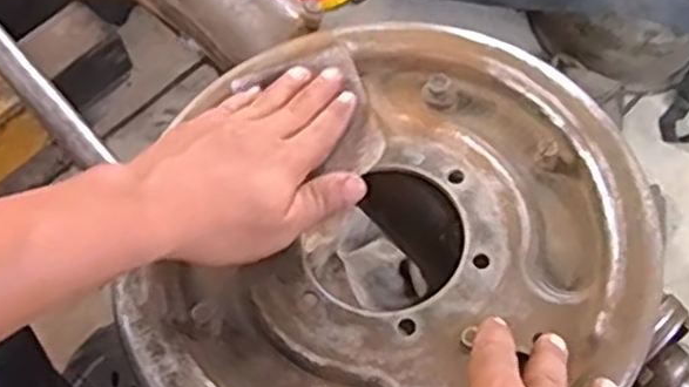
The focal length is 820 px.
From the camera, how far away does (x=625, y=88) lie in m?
0.917

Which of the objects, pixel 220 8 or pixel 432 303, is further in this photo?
pixel 220 8

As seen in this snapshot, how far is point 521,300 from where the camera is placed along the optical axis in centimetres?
44.2

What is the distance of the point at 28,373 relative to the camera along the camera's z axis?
0.533 meters

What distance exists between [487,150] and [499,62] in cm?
6.0

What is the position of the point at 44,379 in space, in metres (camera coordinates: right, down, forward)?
(-0.196, 0.123, 0.552)

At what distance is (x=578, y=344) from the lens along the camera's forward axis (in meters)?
0.422

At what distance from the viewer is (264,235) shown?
1.414 feet

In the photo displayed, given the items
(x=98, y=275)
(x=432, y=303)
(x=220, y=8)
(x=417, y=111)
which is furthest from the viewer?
(x=220, y=8)

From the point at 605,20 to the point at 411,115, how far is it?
0.439 meters

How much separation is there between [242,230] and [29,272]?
0.104m

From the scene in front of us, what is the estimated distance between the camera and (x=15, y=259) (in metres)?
0.357

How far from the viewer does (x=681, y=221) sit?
85.8 cm

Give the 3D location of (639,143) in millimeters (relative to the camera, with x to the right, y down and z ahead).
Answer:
(333, -56, 900)

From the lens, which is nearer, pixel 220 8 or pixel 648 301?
pixel 648 301

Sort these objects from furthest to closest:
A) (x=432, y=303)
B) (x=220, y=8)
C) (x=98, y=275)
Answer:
(x=220, y=8)
(x=432, y=303)
(x=98, y=275)

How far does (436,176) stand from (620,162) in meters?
0.107

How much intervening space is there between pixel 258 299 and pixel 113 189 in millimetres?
112

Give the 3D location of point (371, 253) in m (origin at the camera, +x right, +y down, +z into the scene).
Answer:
(0.028, 0.060, 0.809)

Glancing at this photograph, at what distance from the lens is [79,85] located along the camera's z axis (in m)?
0.796

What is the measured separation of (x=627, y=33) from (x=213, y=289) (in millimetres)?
586

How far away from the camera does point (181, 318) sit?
17.96 inches
